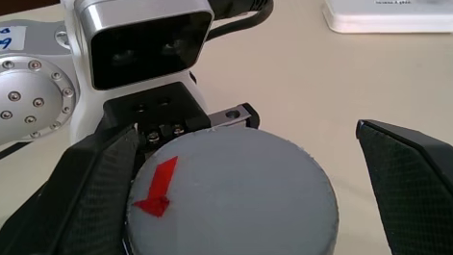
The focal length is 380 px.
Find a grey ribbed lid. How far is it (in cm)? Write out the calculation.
Location: (241, 242)
Endpoints: (128, 223), (338, 223)
Apparent size = 338 - 128 = 210 px
Real size ≈ 4.4 cm
Distance = focal length × real size / apparent size = 380 × 4.4 / 210 = 8.0 cm
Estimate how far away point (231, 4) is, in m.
0.153
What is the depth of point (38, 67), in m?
0.182
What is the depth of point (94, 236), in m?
0.070
